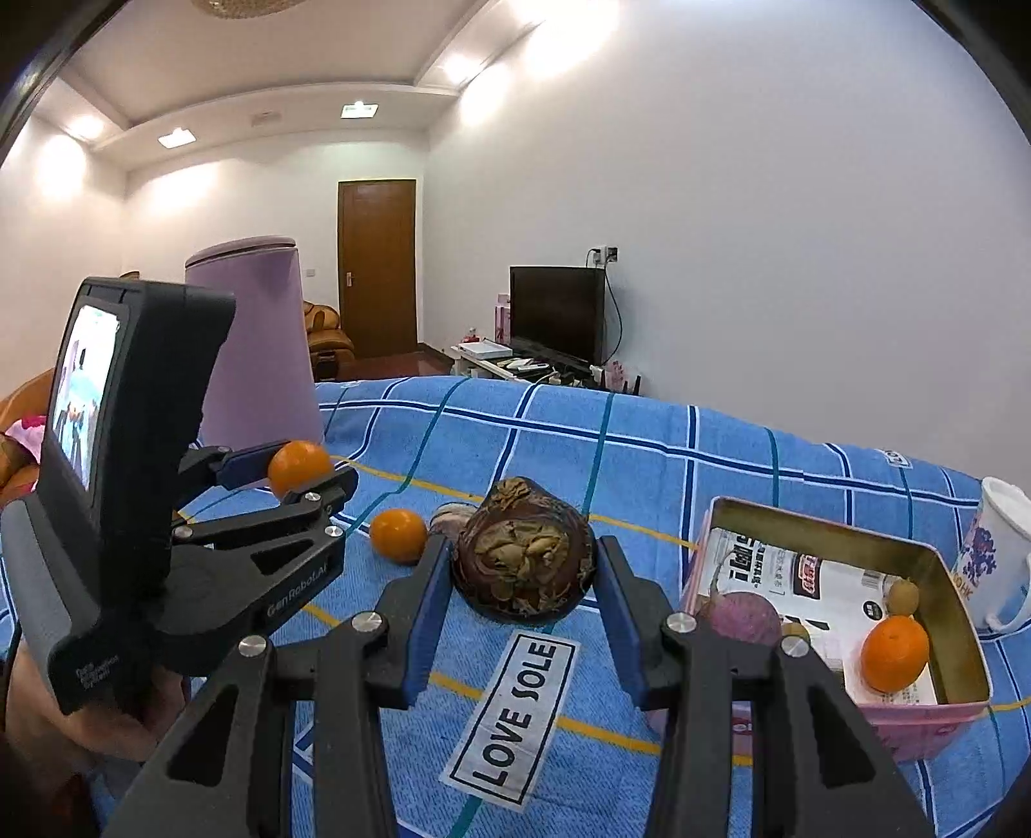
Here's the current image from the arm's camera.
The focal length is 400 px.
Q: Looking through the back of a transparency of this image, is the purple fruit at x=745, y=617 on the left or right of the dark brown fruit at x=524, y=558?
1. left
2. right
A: 1.
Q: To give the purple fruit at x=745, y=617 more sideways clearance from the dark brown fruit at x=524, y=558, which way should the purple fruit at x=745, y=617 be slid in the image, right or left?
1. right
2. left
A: 1.
